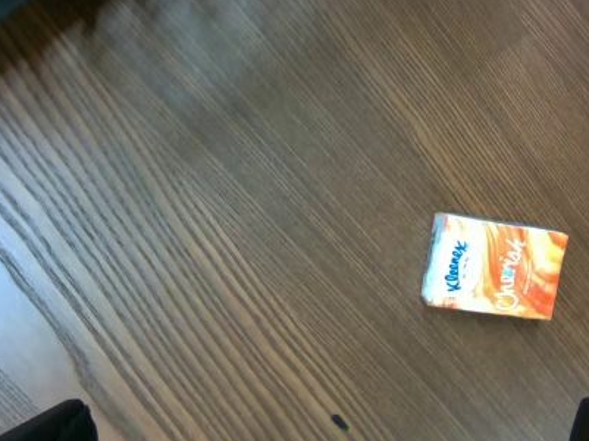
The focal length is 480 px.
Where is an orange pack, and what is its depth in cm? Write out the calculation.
Location: (495, 260)
Edge pixels: (430, 258), (559, 278)
Apparent span = √((559 - 430)² + (278 - 258)²) = 131 px
True span ≈ 7.5 cm
Depth = focal length × true span / apparent span = 480 × 7.5 / 131 = 27.5 cm
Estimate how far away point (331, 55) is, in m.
0.281
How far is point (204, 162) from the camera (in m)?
0.278
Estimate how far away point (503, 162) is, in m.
0.294
